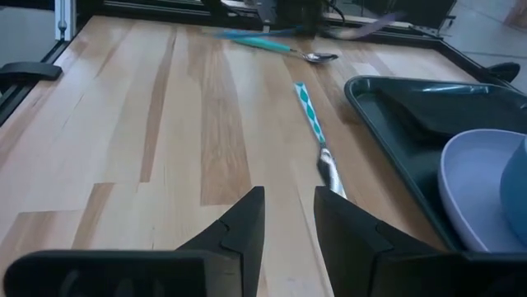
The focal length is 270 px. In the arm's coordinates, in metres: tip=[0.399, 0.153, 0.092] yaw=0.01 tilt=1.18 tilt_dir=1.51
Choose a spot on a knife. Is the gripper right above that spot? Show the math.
Knife: pixel (318, 133)
Going straight down, the gripper lands at: (254, 289)
Gap right in the image: about 0.070 m
Gap up in the image: about 0.174 m
Image right, in the arm's axes = (cos(yaw), sin(yaw)) = (cos(0.01), sin(0.01)) = (1.000, 0.010)
Image up, in the arm's axes = (-sin(yaw), cos(yaw)) = (-0.010, 1.000)
Move = gap right * image right + gap up * image up = 0.070 * (1.000, 0.010) + 0.174 * (-0.010, 1.000) = (0.068, 0.175) m
Target = tip + move = (0.399, 0.153) + (0.068, 0.175) = (0.467, 0.328) m
Distance to move = sqrt(0.068^2 + 0.175^2) = 0.188 m
Lined up (within 0.02 m)? 0.188 >= 0.02, so no
